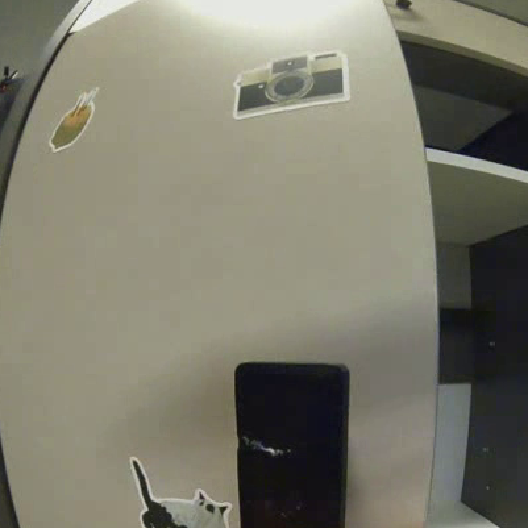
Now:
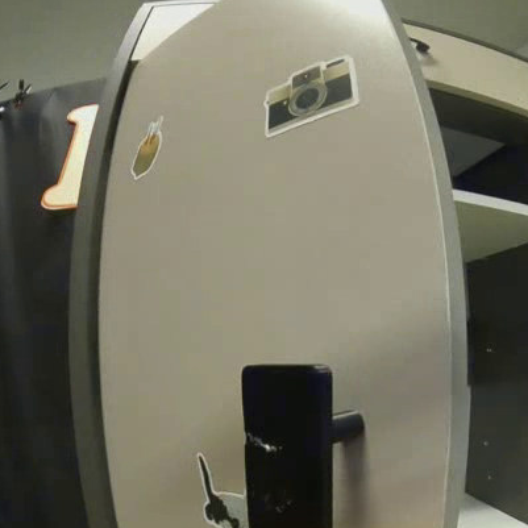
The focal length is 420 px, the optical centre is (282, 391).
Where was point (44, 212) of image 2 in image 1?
hidden
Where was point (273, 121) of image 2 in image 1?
[243, 104]
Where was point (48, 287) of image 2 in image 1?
hidden
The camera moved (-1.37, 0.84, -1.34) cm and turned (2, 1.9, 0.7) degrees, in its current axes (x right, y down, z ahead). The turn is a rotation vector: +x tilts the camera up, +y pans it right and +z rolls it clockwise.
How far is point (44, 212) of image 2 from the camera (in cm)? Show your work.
Match in image 1: hidden, so can't triangulate
Estimated depth ≈ 51.2 cm
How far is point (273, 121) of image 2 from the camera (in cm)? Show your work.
Match in image 1: (243, 104)
Lens distortion: too large to triangulate
Estimated depth ≈ 13.8 cm
